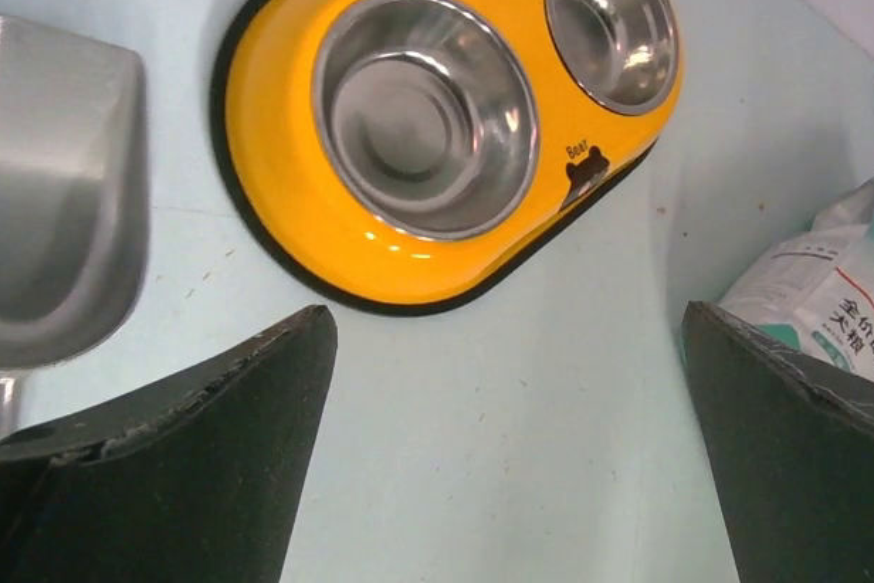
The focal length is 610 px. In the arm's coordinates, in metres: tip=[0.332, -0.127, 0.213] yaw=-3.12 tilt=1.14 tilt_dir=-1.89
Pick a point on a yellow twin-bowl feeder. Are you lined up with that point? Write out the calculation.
Yellow twin-bowl feeder: at (449, 71)
Going straight down, the gripper lands at: (273, 332)
Gap right in the picture ≈ 0.086 m
Gap up in the picture ≈ 0.157 m
Picture right, in the arm's axes = (cos(yaw), sin(yaw)) = (cos(-3.12), sin(-3.12)) = (-1.000, -0.022)
Picture up, in the arm's axes = (-sin(yaw), cos(yaw)) = (0.022, -1.000)
Move = gap right × picture right + gap up × picture up = 0.086 × (-1.000, -0.022) + 0.157 × (0.022, -1.000) = (-0.083, -0.159) m
Target = tip + move = (0.332, -0.127) + (-0.083, -0.159) = (0.249, -0.286) m
Distance to move = √((-0.083)² + (-0.159)²) = 0.179 m
Lined up (within 0.02 m)? 0.179 ≥ 0.02, so no
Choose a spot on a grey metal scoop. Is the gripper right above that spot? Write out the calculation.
Grey metal scoop: at (26, 165)
Going straight down, the gripper lands at: (273, 332)
Gap right in the picture ≈ -0.108 m
Gap up in the picture ≈ 0.068 m
Picture right, in the arm's axes = (cos(yaw), sin(yaw)) = (cos(-3.12), sin(-3.12)) = (-1.000, -0.022)
Picture up, in the arm's axes = (-sin(yaw), cos(yaw)) = (0.022, -1.000)
Move = gap right × picture right + gap up × picture up = -0.108 × (-1.000, -0.022) + 0.068 × (0.022, -1.000) = (0.109, -0.066) m
Target = tip + move = (0.332, -0.127) + (0.109, -0.066) = (0.441, -0.193) m
Distance to move = √(0.109² + (-0.066)²) = 0.127 m
Lined up (within 0.02 m)? 0.127 ≥ 0.02, so no
